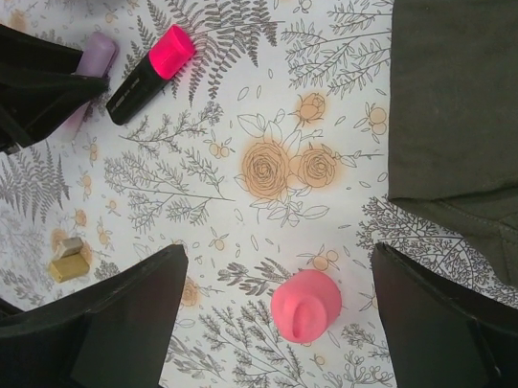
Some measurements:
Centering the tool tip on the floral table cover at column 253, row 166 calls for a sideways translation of 2.0 centimeters to the left.
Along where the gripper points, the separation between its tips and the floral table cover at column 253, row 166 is 11.9 centimeters.
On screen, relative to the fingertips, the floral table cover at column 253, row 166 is higher.
